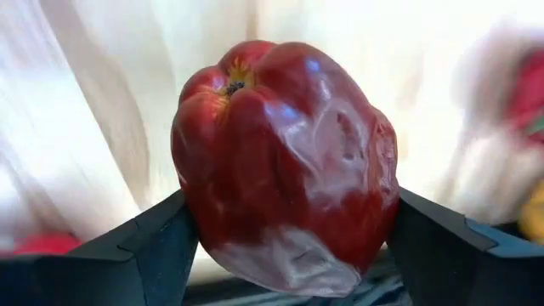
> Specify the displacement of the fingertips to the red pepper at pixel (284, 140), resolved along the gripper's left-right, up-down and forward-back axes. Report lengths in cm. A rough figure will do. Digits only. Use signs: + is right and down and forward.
(-1, -4, -3)
